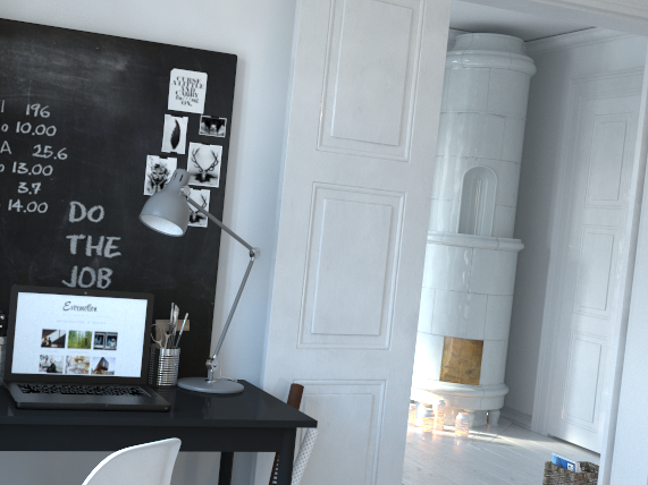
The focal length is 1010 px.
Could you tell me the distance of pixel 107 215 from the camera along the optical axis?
341 cm

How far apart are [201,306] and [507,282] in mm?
3902

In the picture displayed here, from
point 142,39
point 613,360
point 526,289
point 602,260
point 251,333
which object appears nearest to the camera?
point 142,39

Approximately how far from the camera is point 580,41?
23.3 ft

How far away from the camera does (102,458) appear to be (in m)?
3.52

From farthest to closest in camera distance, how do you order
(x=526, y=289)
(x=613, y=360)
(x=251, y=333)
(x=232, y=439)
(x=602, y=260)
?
(x=526, y=289)
(x=602, y=260)
(x=613, y=360)
(x=251, y=333)
(x=232, y=439)

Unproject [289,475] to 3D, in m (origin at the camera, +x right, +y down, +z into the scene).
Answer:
(-0.10, 0.70, 3.01)

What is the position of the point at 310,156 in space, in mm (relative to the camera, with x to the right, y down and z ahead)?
(-50, -305, 3594)

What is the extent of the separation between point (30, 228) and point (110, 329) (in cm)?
49

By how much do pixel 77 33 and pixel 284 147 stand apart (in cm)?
80

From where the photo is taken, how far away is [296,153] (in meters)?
3.56

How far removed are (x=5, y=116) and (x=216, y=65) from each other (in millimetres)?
754

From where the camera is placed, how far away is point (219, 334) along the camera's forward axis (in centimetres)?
367

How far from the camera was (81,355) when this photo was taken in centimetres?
308

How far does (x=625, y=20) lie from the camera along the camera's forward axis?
4.36m

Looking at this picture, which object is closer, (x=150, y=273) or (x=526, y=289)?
(x=150, y=273)

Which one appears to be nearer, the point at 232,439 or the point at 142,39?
the point at 232,439

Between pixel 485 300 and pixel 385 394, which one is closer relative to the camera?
pixel 385 394

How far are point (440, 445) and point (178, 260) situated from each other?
335cm

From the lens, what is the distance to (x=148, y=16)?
3.49m

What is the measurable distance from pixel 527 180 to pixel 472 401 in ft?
5.76

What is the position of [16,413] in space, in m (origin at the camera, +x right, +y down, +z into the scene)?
(-0.83, 0.46, 2.66)

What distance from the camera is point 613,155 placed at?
669cm
